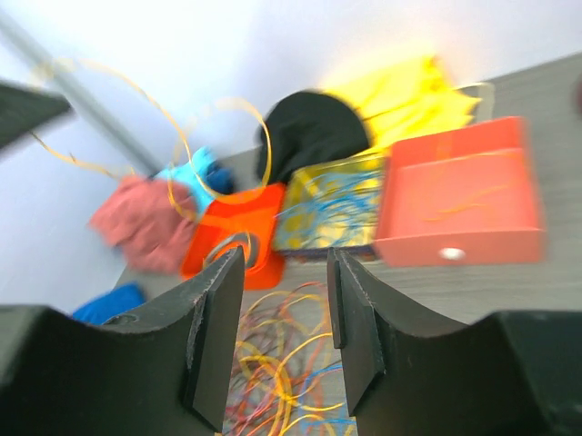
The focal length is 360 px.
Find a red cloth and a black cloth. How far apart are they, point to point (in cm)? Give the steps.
Red cloth: pixel (138, 220), depth ≈ 69.8 cm
Black cloth: pixel (314, 129), depth ≈ 68.7 cm
Gap across the image ≈ 38.6 cm
Depth gap = 69.8 - 68.7 = 1.1 cm
Total distance = √(gap across the image² + depth gap²) = √(38.6² + 1.1²) = 38.6 cm
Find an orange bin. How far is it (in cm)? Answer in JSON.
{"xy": [461, 204], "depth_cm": 50.2}
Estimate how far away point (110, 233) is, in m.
0.698
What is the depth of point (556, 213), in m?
0.430
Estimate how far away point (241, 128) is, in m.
0.852
